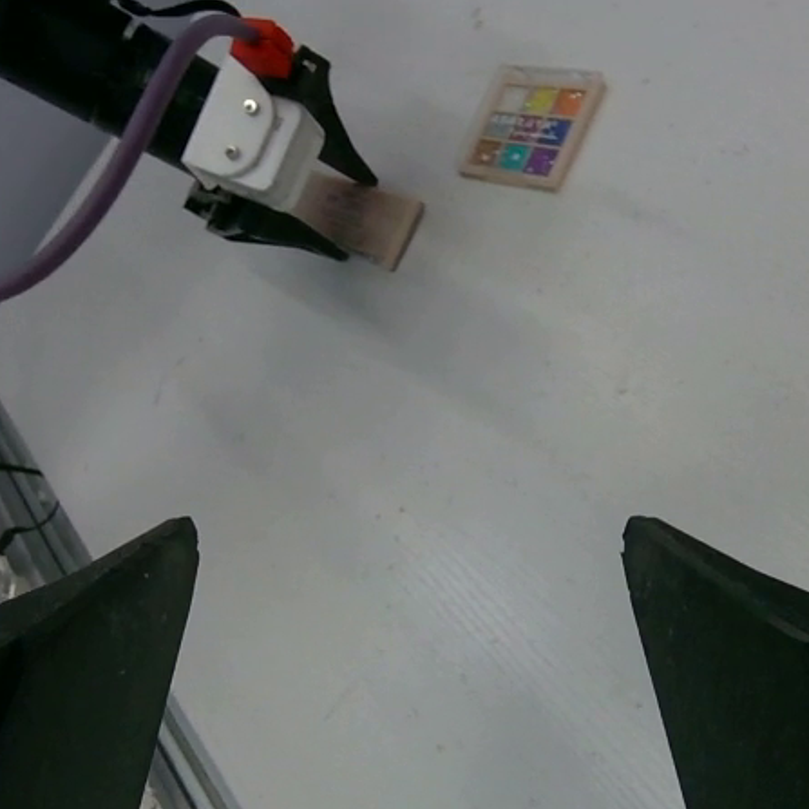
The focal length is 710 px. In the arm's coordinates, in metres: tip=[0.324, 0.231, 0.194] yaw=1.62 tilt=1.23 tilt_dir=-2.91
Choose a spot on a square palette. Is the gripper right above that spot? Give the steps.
Square palette: pixel (538, 111)
Where the gripper would land: (630, 609)
Gap right in the image ≈ -0.018 m
Gap up in the image ≈ 0.283 m
Image right, in the arm's axes = (cos(yaw), sin(yaw)) = (cos(1.62), sin(1.62)) = (-0.049, 0.999)
Image up, in the arm's axes = (-sin(yaw), cos(yaw)) = (-0.999, -0.049)
Move = gap right × image right + gap up × image up = -0.018 × (-0.049, 0.999) + 0.283 × (-0.999, -0.049) = (-0.282, -0.032) m
Target = tip + move = (0.324, 0.231) + (-0.282, -0.032) = (0.042, 0.199) m
Length of the move = √((-0.282)² + (-0.032)²) = 0.284 m
Lined up (within 0.02 m)? 0.284 ≥ 0.02, so no
